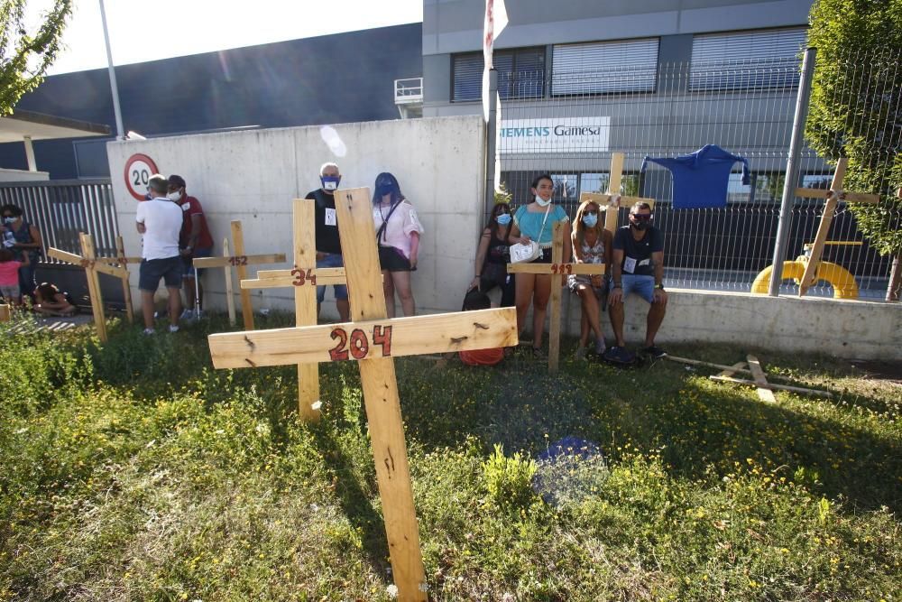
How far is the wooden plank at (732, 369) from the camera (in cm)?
443.0
